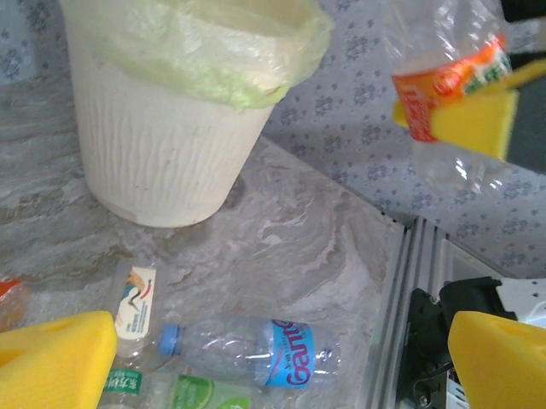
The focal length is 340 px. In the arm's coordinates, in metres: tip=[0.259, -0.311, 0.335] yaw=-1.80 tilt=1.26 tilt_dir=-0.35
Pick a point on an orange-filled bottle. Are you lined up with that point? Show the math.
Orange-filled bottle: pixel (14, 291)
Where the gripper would land if it went straight down: below the image
Error right in the image ≈ -0.168 m
Error up in the image ≈ 0.118 m
Image right, in the arm's axes = (cos(yaw), sin(yaw)) = (cos(-1.80), sin(-1.80)) = (-0.227, -0.974)
Image up, in the arm's axes = (-sin(yaw), cos(yaw)) = (0.974, -0.227)
Move = error right × image right + error up × image up = -0.168 × (-0.227, -0.974) + 0.118 × (0.974, -0.227) = (0.153, 0.137) m
Target = tip + move = (0.259, -0.311) + (0.153, 0.137) = (0.412, -0.174) m
Distance to move = √(0.153² + 0.137²) = 0.205 m
Lined up (within 0.02 m)? 0.205 ≥ 0.02, so no
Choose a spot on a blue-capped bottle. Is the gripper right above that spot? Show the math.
Blue-capped bottle: pixel (241, 349)
Where the gripper would land if it went straight down: below the image
Error right in the image ≈ 0.056 m
Error up in the image ≈ 0.104 m
Image right, in the arm's axes = (cos(yaw), sin(yaw)) = (cos(-1.80), sin(-1.80)) = (-0.227, -0.974)
Image up, in the arm's axes = (-sin(yaw), cos(yaw)) = (0.974, -0.227)
Move = error right × image right + error up × image up = 0.056 × (-0.227, -0.974) + 0.104 × (0.974, -0.227) = (0.089, -0.078) m
Target = tip + move = (0.259, -0.311) + (0.089, -0.078) = (0.348, -0.389) m
Distance to move = √(0.089² + (-0.078)²) = 0.118 m
Lined up (within 0.02 m)? 0.118 ≥ 0.02, so no
